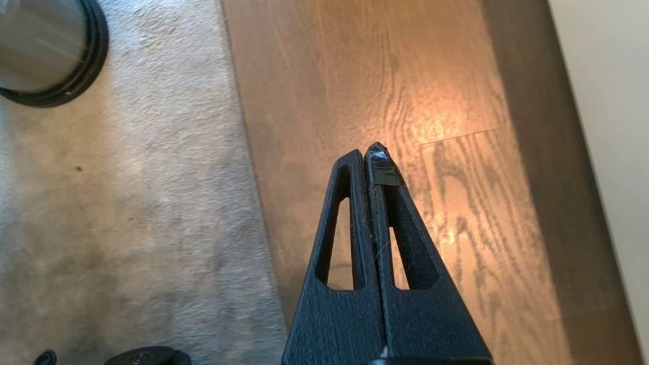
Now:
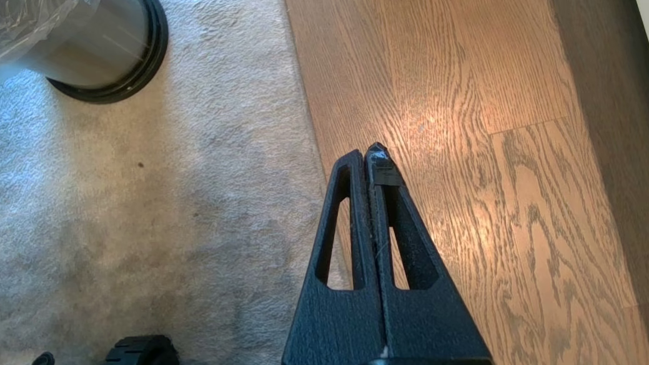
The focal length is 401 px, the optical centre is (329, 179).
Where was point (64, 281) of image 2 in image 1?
[1, 281]
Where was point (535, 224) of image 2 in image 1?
[463, 235]
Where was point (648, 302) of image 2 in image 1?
[572, 314]
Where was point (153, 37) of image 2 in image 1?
[92, 43]
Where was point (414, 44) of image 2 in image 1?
[348, 54]
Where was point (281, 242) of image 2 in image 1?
[212, 247]
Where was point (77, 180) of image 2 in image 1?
[17, 183]
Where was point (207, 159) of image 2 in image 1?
[143, 164]
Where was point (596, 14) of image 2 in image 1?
[529, 27]
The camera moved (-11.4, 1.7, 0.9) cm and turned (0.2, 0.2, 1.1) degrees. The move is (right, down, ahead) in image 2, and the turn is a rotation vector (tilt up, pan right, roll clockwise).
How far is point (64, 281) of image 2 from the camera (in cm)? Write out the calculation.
In image 1: (1, 281)
Lens distortion: small
Without the rotation = (1, 281) rotated by (-0.2, -0.2, -1.1) degrees = (0, 289)
Parallax in x = 0 - 64 = -64 px
Pixels from centre = 0 - 329 = -329 px
Depth = (focal length × move right - pixels from centre × move ahead) / parallax = (401 × (-11.4) - (-329) × 0.9) / (-64) = (-4571.4 - (-296.1)) / (-64) = -4275.3 / (-64) = 66.8 cm
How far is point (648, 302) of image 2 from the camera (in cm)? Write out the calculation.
In image 1: (572, 314)
Lens distortion: too large to triangulate
Depth by eye ≈ 60.9 cm
